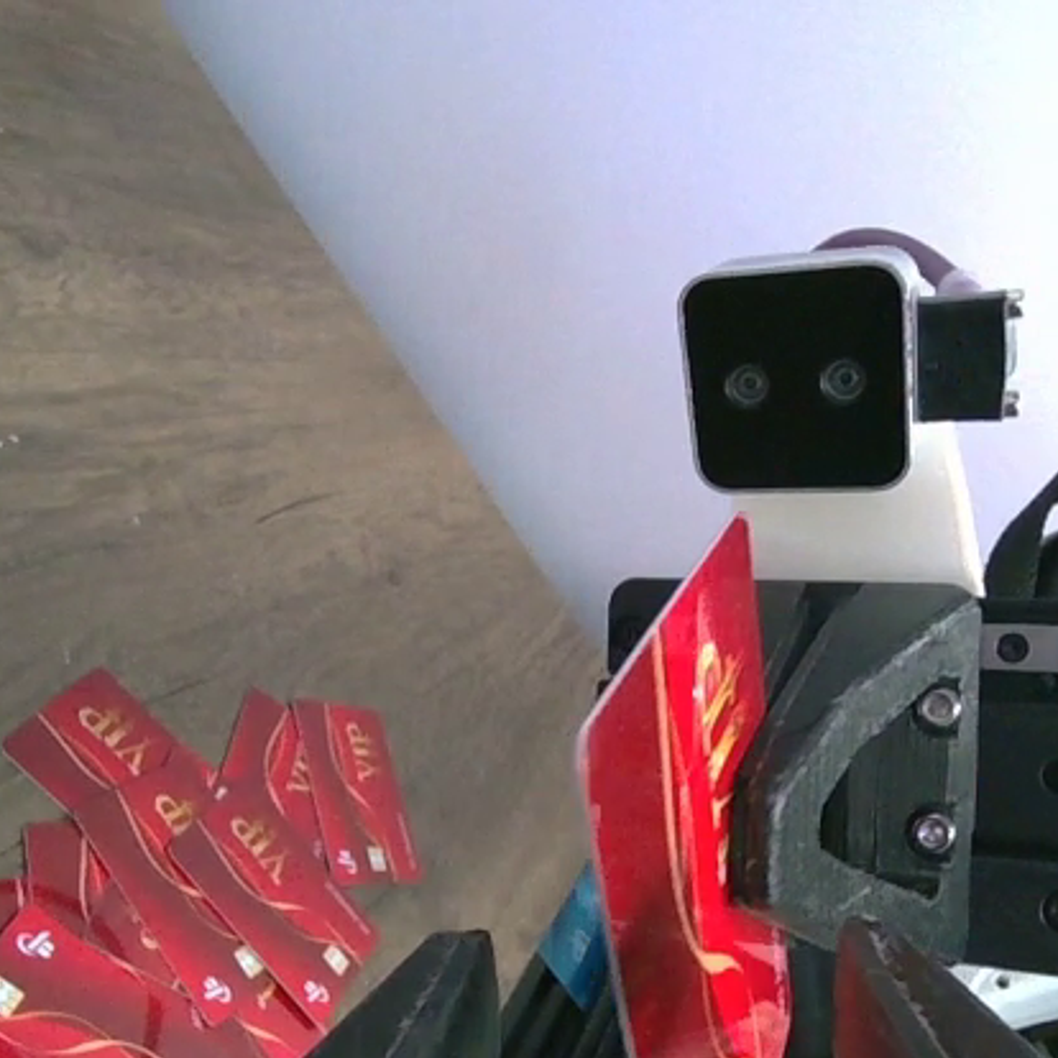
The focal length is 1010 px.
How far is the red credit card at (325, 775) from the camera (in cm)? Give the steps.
True size ≈ 8.5 cm
Edge pixels: (297, 700), (366, 882)
Size in pixels = √((366 − 297)² + (882 − 700)²) = 195 px
Distance = focal length × true size / size in pixels = 1010 × 8.5 / 195 = 44.0 cm
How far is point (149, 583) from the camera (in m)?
0.405
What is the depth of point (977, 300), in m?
0.181
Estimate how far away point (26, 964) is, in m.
0.291
